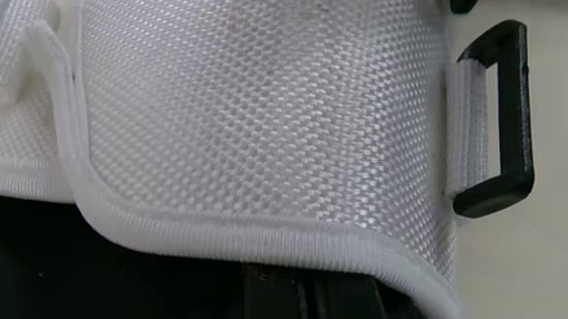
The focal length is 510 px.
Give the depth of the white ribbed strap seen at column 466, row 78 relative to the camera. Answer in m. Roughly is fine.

About 0.09 m.

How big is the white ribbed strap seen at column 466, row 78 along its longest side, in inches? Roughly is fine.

Around 1 in, longest side.

